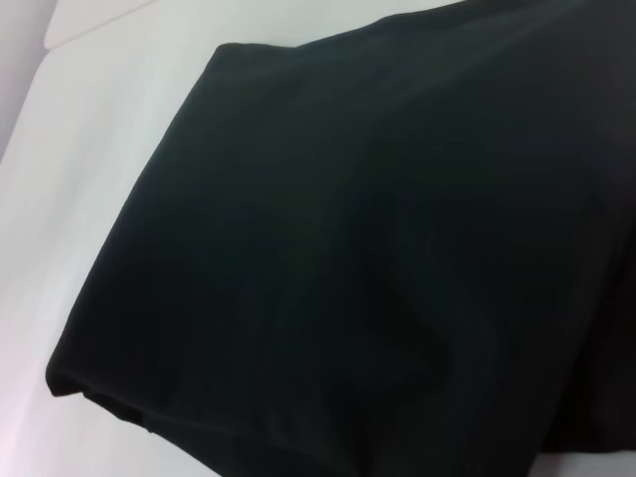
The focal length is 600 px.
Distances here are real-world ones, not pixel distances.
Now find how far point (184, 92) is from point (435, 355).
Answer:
30.4 centimeters
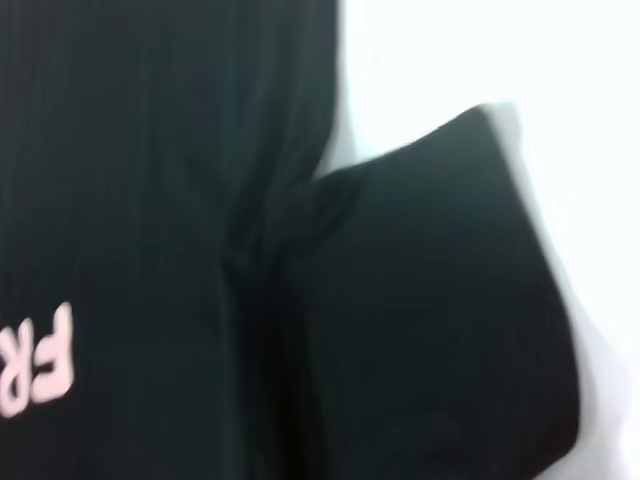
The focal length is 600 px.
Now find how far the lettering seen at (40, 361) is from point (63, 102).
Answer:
16.3 centimeters
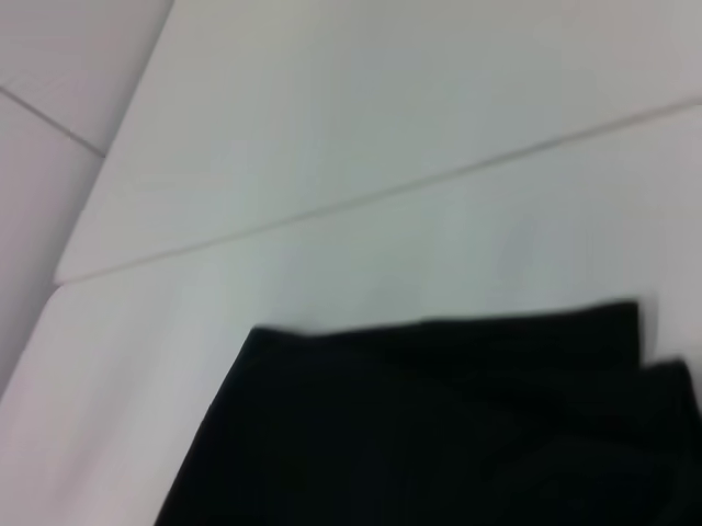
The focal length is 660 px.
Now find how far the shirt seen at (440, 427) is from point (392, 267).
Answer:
11.3 centimeters
